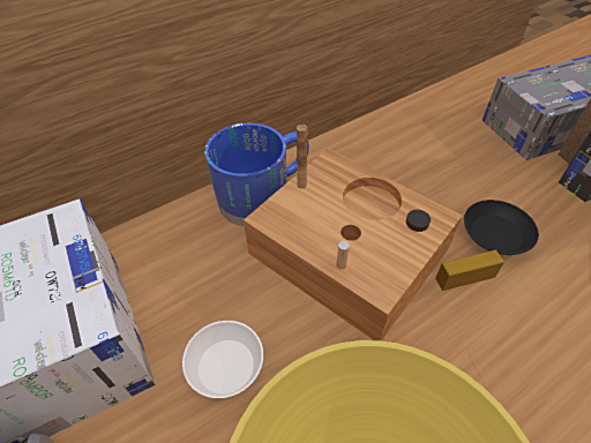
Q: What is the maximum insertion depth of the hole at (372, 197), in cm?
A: 1.2
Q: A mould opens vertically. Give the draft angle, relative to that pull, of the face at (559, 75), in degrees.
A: 90
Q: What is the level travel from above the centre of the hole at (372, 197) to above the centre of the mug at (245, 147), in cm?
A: 12.7
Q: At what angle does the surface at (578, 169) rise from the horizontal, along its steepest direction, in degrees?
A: 90
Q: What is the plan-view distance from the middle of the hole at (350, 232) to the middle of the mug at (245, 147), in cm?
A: 12.8
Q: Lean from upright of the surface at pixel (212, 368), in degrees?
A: 90
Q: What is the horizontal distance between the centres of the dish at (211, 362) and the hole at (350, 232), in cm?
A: 14.5
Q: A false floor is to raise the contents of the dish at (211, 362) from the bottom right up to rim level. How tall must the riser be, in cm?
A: 1.8
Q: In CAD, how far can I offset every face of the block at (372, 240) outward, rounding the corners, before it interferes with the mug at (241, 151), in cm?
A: 0.6
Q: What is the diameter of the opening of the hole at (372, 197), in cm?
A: 5.5
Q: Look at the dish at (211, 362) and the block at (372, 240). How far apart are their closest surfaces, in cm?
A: 6.4
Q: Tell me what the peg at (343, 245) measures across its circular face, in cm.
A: 0.8
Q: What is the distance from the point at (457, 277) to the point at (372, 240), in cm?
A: 8.5
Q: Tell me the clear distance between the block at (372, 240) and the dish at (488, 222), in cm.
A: 1.9
